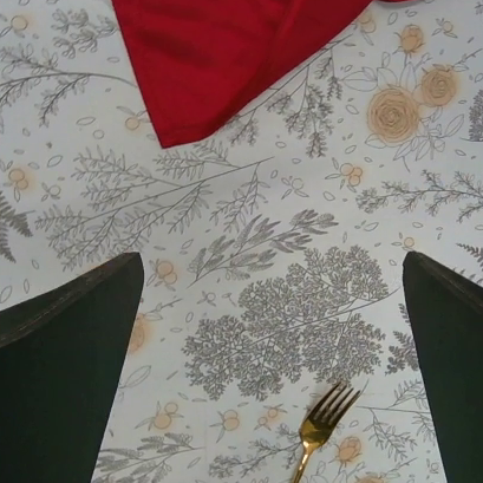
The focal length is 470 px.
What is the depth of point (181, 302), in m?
0.314
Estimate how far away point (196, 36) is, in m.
0.301
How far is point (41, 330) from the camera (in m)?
0.087
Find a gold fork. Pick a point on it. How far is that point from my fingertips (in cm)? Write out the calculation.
Where the fingertips would meet: at (271, 264), depth ≈ 14.9 cm
Gold fork: at (320, 426), depth ≈ 33.6 cm
Ahead = object depth - fingertip depth = 33.6 - 14.9 = 18.7 cm
Right of the fingertips ≈ 3.4 cm
Down from the fingertips ≈ 14.3 cm
Straight-line distance = √(ahead² + right² + down²) = √(18.7² + 3.4² + 14.3²) = 23.8 cm
